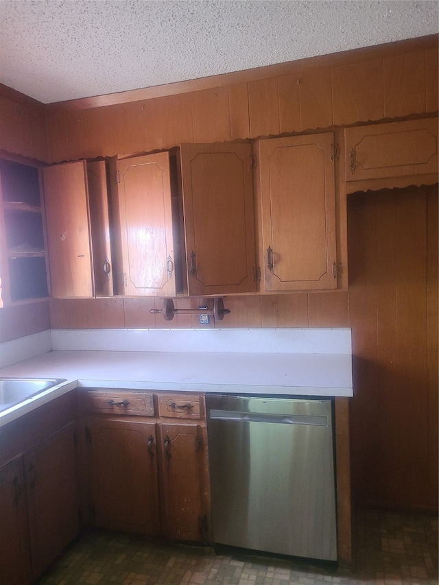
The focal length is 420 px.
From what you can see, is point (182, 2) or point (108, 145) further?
point (108, 145)

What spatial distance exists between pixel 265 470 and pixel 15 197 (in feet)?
6.79

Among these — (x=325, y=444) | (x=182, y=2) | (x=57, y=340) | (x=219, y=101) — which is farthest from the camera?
(x=57, y=340)

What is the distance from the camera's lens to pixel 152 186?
7.41 ft

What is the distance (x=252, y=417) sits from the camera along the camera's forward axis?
193 centimetres

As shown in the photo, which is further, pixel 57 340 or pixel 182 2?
pixel 57 340

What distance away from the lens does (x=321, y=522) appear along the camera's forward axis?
189cm

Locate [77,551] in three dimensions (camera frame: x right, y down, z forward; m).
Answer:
(-0.73, 1.33, 2.15)

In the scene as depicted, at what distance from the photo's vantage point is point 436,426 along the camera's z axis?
90.4 inches

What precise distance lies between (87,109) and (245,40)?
1.05m

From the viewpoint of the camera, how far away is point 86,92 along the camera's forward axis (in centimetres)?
233

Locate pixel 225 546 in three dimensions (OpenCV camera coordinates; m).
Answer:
(0.03, 1.25, 2.06)

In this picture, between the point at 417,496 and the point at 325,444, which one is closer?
the point at 325,444

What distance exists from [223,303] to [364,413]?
40.2 inches

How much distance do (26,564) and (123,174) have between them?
194cm

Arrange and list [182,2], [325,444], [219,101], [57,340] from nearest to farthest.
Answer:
1. [182,2]
2. [325,444]
3. [219,101]
4. [57,340]

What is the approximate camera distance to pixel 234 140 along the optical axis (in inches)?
85.7

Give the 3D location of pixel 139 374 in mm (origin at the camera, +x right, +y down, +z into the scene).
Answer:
(-417, 425, 2180)

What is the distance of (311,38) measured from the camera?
6.09 feet

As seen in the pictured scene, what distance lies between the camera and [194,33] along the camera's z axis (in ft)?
5.82

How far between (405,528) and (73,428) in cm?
182

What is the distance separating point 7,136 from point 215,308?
147 cm

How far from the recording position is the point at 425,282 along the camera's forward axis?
2238 millimetres
